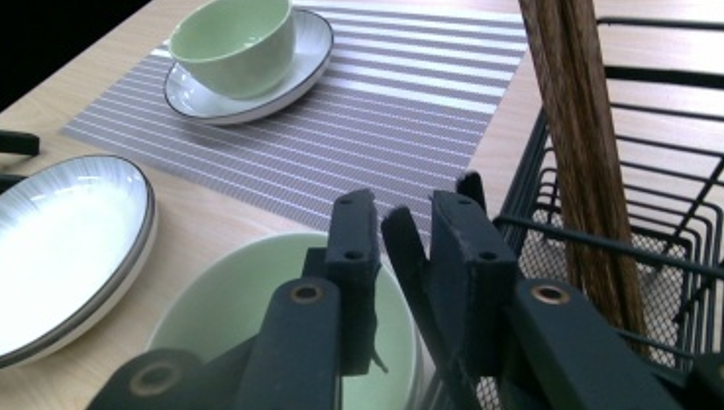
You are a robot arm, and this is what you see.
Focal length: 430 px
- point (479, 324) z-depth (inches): 2.9
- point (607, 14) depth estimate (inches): 15.7
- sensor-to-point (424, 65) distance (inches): 16.1
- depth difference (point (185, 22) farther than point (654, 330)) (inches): 7.5
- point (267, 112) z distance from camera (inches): 15.2
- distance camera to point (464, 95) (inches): 14.7
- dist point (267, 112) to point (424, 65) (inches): 6.2
